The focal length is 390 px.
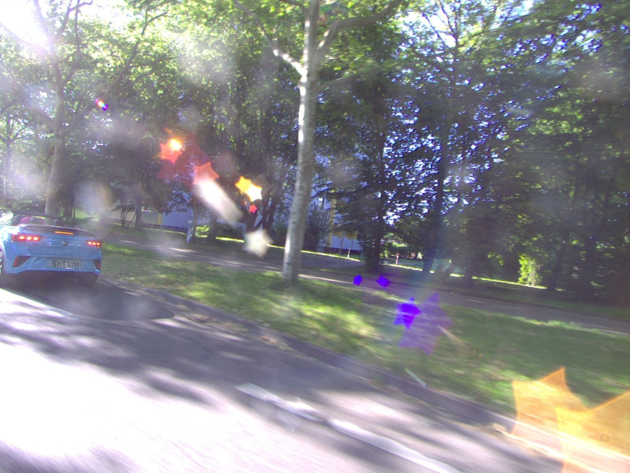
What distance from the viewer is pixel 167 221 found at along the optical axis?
149 ft

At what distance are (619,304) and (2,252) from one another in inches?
776

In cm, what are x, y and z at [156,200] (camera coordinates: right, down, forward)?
(-1300, -285, 3151)

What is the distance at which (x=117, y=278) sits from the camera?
10000 millimetres

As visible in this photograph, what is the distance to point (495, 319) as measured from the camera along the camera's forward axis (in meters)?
9.32

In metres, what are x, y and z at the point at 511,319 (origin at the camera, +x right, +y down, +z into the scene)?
(4.91, 1.99, 9.82)

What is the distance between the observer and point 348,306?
29.7 ft

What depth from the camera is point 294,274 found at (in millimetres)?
10044

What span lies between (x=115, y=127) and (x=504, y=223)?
78.9ft

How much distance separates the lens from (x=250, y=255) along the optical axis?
833 inches

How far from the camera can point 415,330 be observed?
7052 millimetres

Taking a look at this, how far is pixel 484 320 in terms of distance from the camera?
9.18 m

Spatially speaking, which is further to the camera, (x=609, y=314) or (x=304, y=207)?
(x=609, y=314)

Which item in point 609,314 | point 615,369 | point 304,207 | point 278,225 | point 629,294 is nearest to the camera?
point 615,369

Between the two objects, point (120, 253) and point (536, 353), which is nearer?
point (536, 353)

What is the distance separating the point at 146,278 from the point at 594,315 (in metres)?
14.0

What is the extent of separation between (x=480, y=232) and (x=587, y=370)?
9526 mm

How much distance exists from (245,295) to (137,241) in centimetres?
1604

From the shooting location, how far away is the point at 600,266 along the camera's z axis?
16.0m

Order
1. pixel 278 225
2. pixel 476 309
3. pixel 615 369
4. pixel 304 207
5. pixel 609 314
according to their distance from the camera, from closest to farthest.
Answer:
pixel 615 369 → pixel 304 207 → pixel 476 309 → pixel 609 314 → pixel 278 225

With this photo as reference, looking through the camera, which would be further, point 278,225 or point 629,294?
point 278,225

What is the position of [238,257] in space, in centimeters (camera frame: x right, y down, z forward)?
(-385, 101, 1922)

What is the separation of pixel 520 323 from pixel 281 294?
225 inches
